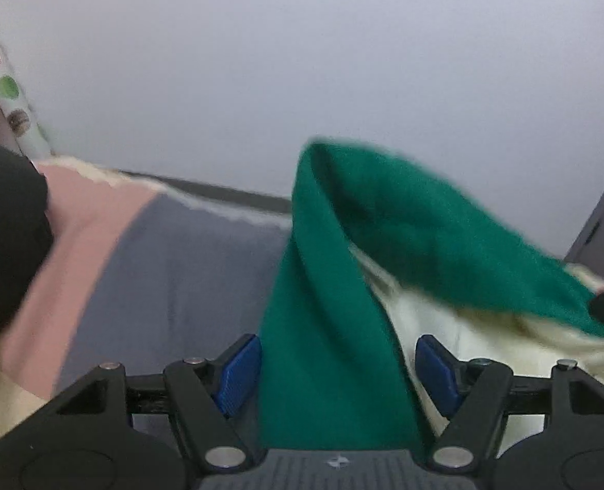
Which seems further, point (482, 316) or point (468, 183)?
point (468, 183)

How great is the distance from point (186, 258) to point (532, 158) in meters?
1.357

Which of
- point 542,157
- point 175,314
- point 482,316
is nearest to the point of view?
point 482,316

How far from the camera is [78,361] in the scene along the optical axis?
0.161 meters

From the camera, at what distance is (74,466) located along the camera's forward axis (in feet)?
0.175

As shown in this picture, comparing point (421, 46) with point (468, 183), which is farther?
point (468, 183)

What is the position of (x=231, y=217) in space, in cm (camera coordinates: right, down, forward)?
(-5.0, -2.0, 27.0)

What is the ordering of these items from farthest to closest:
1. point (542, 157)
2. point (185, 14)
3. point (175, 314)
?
1. point (542, 157)
2. point (185, 14)
3. point (175, 314)

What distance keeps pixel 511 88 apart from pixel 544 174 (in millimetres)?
381

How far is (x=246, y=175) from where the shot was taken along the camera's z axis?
1290mm

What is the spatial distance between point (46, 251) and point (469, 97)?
122.6 centimetres

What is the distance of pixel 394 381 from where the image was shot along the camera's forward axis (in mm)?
128

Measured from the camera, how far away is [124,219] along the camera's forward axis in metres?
0.235

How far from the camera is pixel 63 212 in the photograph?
21.9 cm

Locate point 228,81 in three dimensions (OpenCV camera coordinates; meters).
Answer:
(-0.233, -0.501, 1.098)

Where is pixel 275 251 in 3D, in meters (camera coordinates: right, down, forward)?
(-0.017, 0.004, 0.243)

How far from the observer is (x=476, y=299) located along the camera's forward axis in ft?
0.527

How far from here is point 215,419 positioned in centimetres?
7.3

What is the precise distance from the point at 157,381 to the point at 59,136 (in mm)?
1465

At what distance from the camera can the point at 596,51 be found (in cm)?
91.6

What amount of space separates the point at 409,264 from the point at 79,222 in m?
0.203

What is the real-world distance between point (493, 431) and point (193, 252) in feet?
0.648
